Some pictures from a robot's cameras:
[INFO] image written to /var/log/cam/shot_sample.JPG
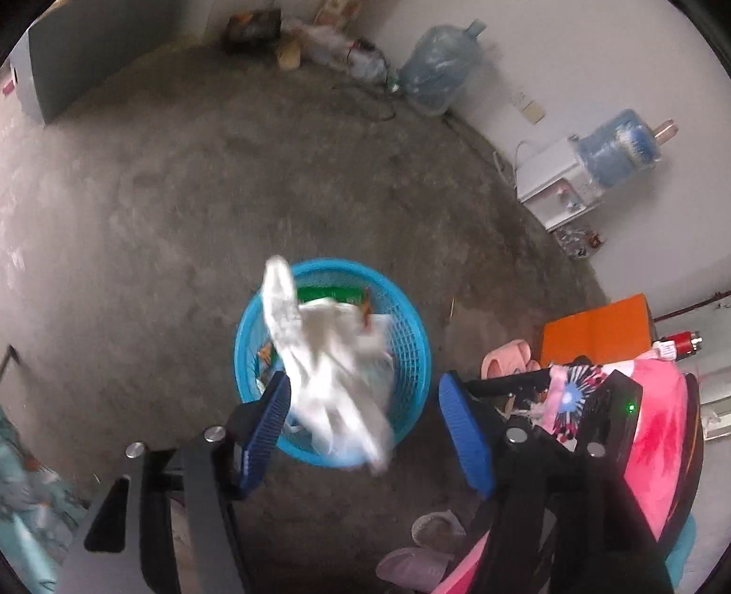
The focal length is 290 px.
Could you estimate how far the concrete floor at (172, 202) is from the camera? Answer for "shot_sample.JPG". around 0.484 m
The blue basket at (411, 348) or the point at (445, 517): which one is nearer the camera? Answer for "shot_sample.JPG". the blue basket at (411, 348)
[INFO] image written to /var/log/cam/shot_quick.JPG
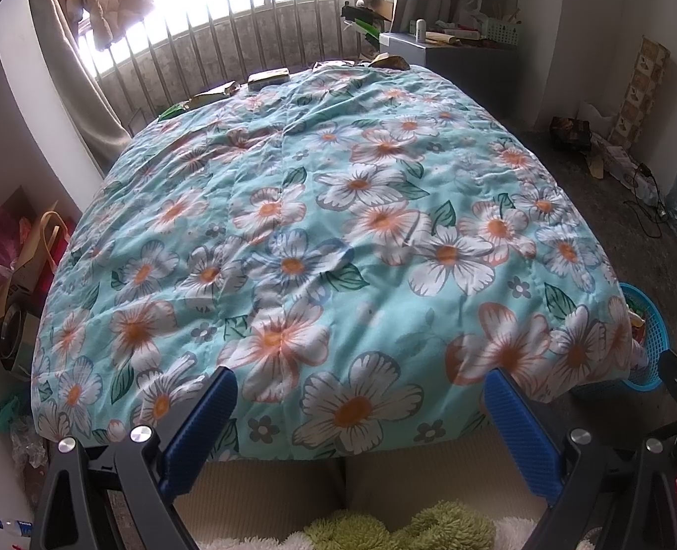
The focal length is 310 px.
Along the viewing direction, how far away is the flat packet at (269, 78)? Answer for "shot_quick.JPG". around 0.454 m
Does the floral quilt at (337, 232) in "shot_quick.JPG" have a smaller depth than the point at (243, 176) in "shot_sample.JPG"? yes
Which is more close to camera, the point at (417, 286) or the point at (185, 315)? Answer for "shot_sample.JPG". the point at (185, 315)
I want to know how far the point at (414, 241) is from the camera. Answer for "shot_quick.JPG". around 0.212 m
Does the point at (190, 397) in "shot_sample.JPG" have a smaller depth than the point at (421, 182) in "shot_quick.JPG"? no
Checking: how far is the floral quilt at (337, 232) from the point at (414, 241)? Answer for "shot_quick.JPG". around 0.056 m
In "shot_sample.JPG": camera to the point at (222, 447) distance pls around 0.071 m
